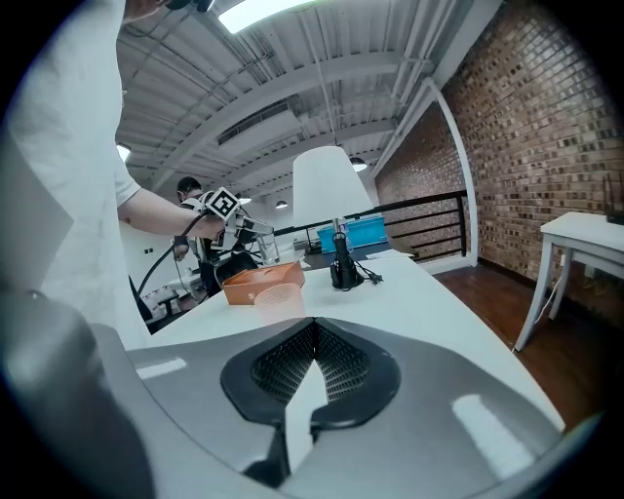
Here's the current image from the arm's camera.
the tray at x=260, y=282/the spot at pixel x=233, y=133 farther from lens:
the spot at pixel x=233, y=133
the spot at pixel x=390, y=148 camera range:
337 centimeters
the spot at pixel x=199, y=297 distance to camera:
110 centimeters
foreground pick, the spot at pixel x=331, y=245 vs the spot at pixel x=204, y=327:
the spot at pixel x=204, y=327
